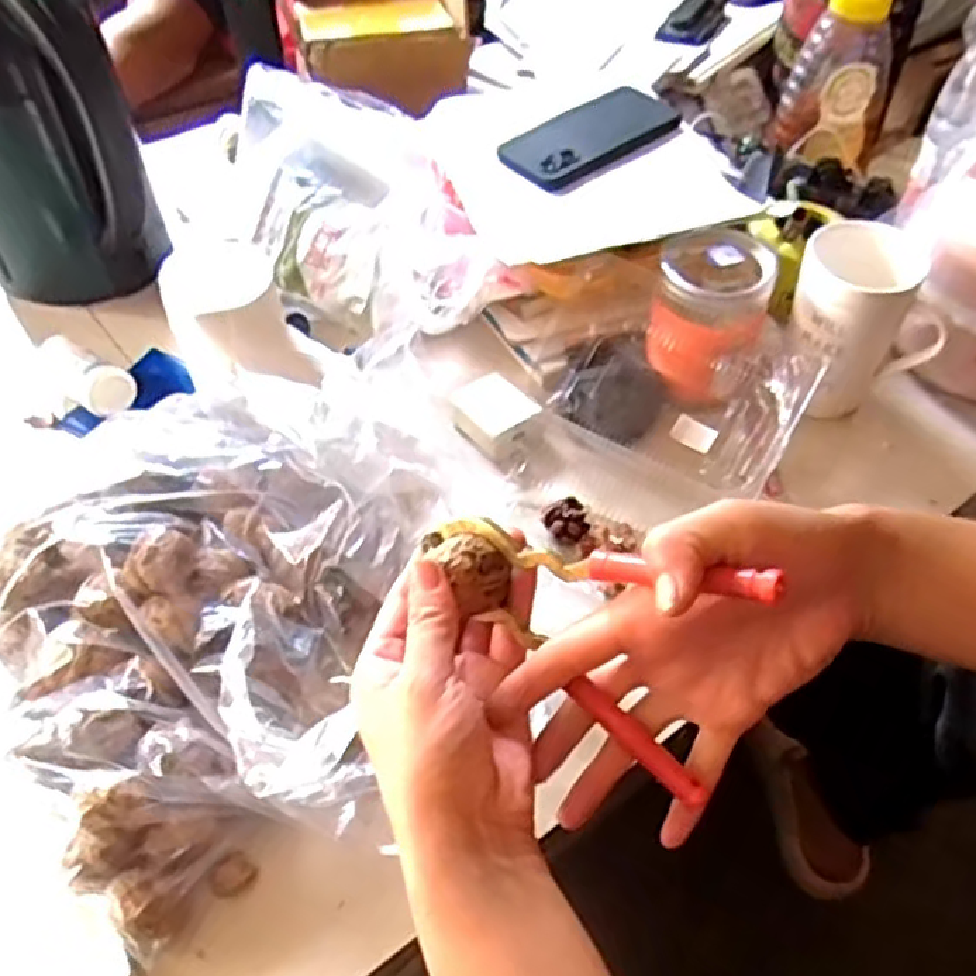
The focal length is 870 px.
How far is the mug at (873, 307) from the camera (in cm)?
64.8
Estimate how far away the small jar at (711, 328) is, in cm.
64.8
